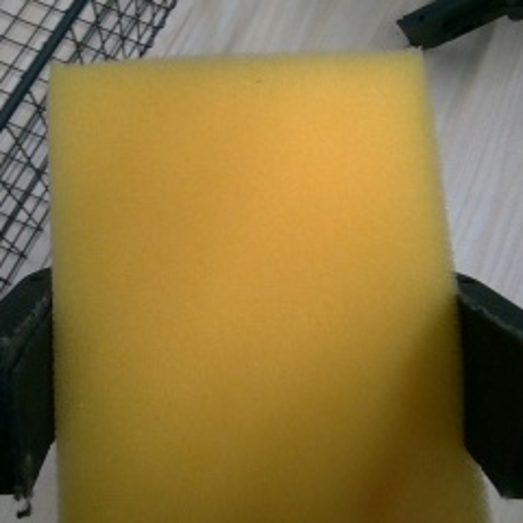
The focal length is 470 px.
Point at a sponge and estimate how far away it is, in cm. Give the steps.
Position in the image: (247, 295)
Endpoints: (52, 296), (453, 287)
Span in the image = √((453 - 52)² + (296 - 287)²) = 401 px
Physical span ≈ 6.9 cm
Depth = focal length · physical span / span in the image = 470 · 6.9 / 401 = 8.1 cm
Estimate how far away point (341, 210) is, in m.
0.08
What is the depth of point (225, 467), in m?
0.07
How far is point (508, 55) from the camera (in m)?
0.24
